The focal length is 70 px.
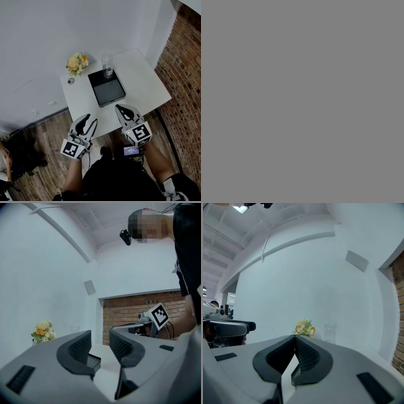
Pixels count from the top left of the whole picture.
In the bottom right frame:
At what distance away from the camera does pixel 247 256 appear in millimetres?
1139

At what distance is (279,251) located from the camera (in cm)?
84.7

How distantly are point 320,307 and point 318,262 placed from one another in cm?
49.4

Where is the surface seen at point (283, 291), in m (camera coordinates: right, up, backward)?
(-0.237, 0.136, -0.740)

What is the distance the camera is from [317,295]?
63.0 centimetres

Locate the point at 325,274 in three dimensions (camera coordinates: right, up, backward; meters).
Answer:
(0.229, 0.297, -0.625)

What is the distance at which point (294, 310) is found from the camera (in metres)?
0.68

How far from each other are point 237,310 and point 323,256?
1864 mm

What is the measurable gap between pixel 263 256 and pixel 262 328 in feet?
4.09

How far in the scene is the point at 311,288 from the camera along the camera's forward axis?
0.65 metres

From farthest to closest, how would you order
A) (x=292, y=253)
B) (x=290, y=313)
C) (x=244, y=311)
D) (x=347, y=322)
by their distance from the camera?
(x=244, y=311)
(x=292, y=253)
(x=290, y=313)
(x=347, y=322)

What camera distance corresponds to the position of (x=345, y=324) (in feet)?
1.75

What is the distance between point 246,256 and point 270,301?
1.73 meters

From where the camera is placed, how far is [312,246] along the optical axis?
693 mm

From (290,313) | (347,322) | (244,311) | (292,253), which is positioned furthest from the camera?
(244,311)

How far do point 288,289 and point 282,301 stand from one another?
160 mm

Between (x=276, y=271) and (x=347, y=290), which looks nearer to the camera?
(x=347, y=290)

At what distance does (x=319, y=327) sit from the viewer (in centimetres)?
59.2

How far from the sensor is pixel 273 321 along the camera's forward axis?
2.421 feet

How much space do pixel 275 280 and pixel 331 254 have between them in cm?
76.6

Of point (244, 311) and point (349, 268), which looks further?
point (244, 311)

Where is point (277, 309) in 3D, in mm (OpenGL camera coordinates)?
(-311, -77, -739)

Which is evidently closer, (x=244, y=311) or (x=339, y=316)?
(x=339, y=316)
